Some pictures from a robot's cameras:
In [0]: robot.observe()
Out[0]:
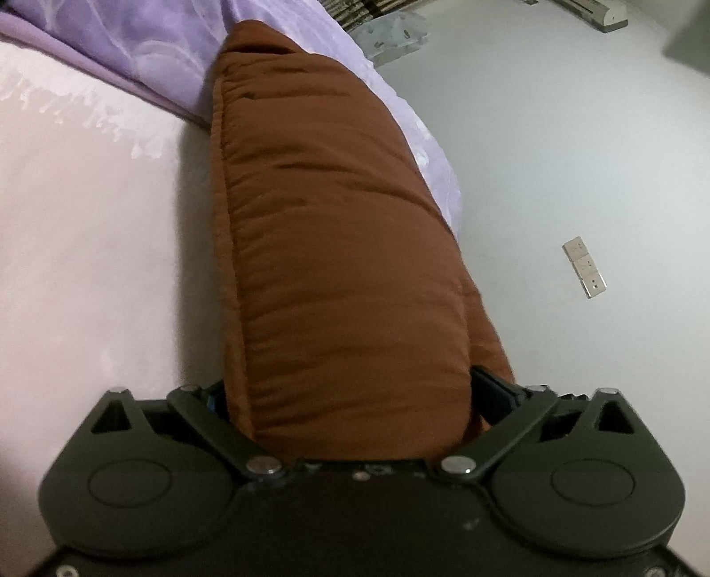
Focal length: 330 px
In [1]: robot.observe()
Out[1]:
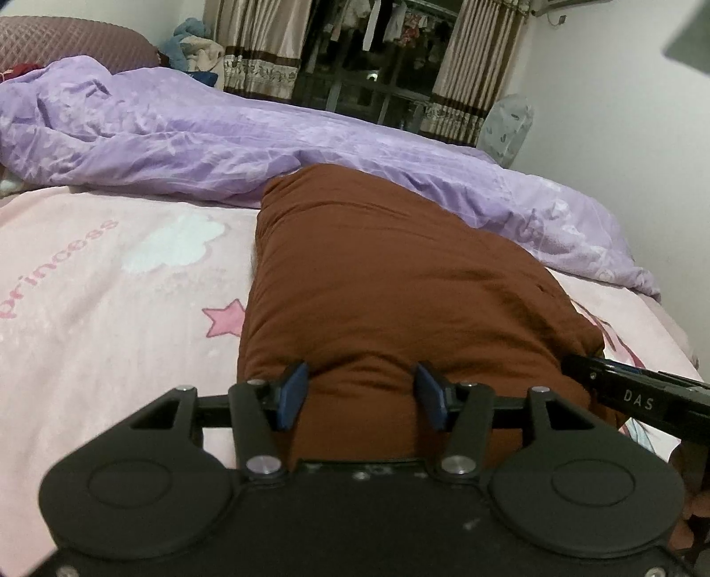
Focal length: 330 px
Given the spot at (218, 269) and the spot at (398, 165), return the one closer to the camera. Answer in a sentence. Of the spot at (218, 269) and the spot at (398, 165), nearest the camera position is the spot at (218, 269).
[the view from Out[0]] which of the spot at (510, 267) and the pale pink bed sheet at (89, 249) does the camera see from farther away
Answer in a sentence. Of the spot at (510, 267) and the pale pink bed sheet at (89, 249), the more distant from the viewpoint is the spot at (510, 267).
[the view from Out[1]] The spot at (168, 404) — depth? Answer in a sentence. As far as I can tell, the spot at (168, 404) is 0.08 m from the camera.
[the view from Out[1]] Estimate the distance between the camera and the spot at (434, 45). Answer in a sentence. Relative to the camera, the spot at (434, 45) sits at a depth of 2.28 m.
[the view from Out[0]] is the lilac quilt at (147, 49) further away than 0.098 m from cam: Yes.
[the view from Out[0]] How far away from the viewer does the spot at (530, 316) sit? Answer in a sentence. The distance from the camera to the spot at (530, 316) comes out to 1.23 m.
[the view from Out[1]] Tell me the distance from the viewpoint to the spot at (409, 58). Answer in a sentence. Measured from the camera, the spot at (409, 58) is 2.42 m away.
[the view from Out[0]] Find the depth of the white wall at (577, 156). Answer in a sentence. The distance between the lens and the white wall at (577, 156) is 1.20 m.
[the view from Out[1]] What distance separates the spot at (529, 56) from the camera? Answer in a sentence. The estimated depth of the spot at (529, 56) from the camera is 1.83 m.
